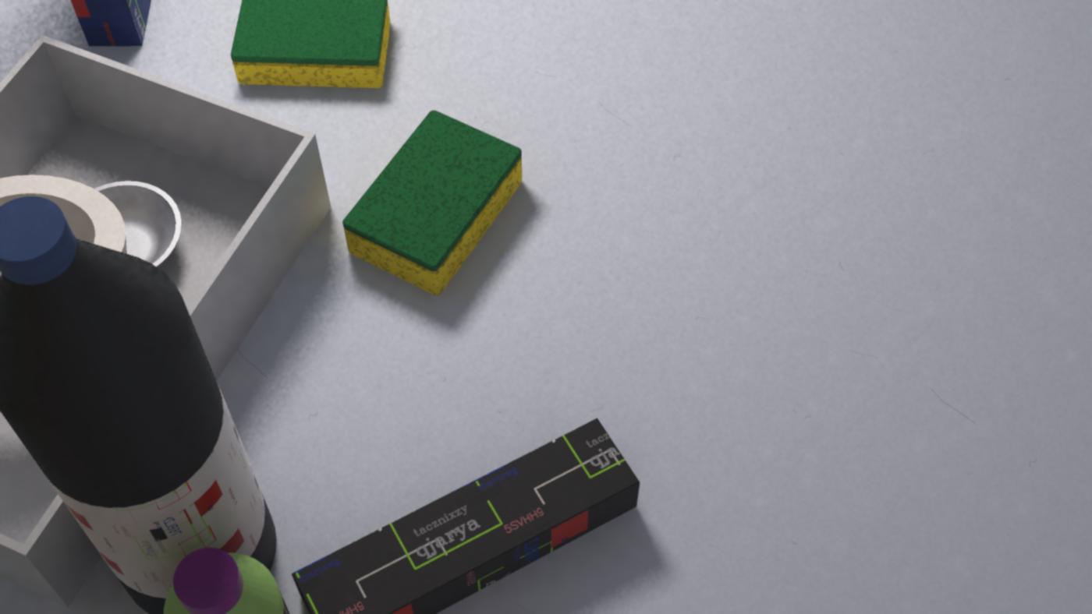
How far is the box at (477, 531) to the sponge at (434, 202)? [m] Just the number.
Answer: 0.224
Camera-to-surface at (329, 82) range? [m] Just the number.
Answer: 0.959
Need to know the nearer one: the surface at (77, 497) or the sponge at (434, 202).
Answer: surface at (77, 497)
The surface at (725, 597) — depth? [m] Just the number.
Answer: 0.768
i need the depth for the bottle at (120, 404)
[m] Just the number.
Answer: 0.564
